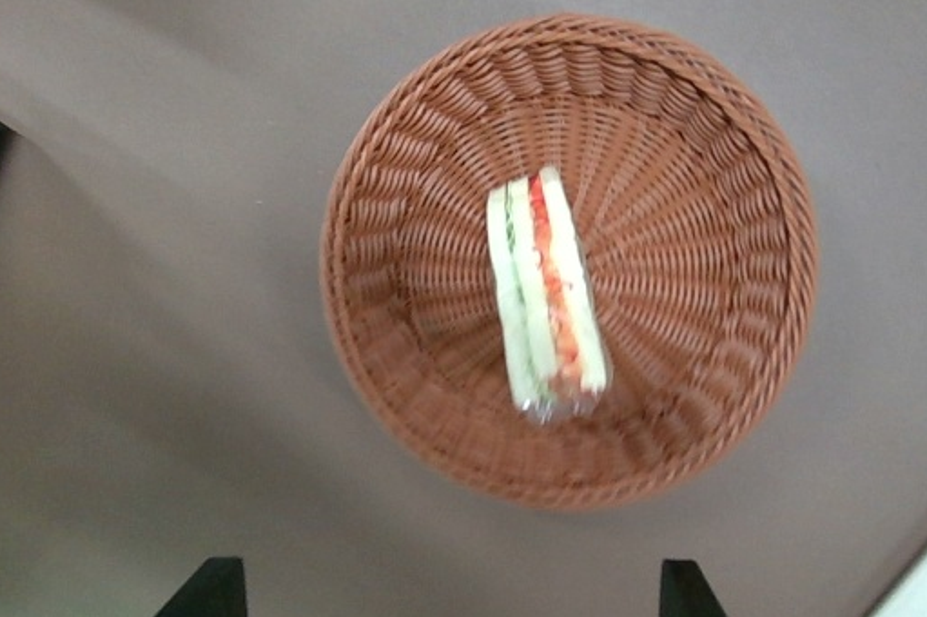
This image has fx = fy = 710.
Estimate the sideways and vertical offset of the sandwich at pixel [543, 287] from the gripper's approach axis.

right by 31mm and up by 45mm

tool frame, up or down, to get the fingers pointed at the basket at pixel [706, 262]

up

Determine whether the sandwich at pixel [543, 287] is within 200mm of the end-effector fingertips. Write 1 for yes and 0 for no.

0

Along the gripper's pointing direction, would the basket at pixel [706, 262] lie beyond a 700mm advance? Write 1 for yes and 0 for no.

0

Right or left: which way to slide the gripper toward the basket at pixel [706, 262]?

right

